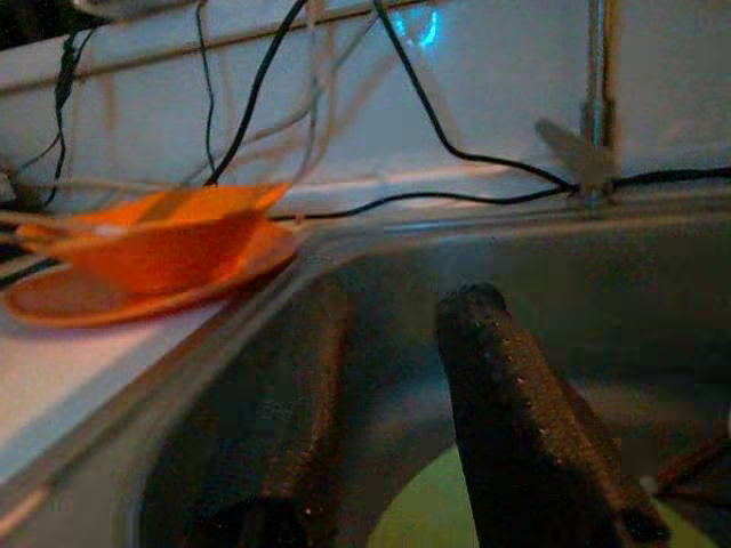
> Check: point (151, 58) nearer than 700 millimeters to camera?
Yep
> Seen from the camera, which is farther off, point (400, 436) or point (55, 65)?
point (55, 65)
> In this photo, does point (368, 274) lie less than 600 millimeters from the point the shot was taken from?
Yep
